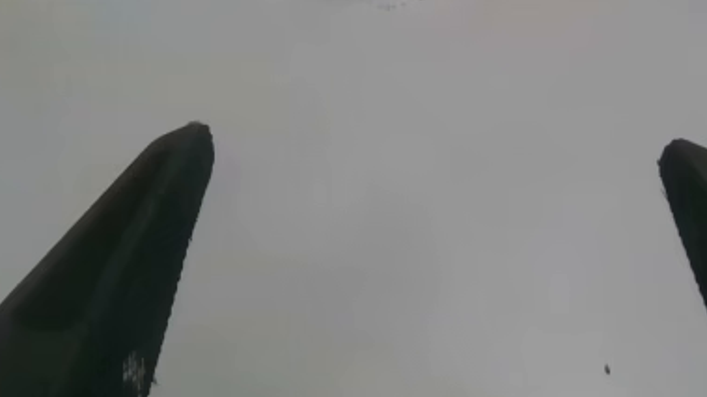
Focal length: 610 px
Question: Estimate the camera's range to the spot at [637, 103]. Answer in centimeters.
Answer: approx. 36.6cm

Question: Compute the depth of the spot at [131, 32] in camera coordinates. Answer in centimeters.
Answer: approx. 42.0cm

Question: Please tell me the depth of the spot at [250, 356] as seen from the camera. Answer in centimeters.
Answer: approx. 24.6cm

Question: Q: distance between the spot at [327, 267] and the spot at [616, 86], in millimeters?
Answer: approx. 232mm

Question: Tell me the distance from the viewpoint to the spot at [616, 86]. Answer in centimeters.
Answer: approx. 37.9cm

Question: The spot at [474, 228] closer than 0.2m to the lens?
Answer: no

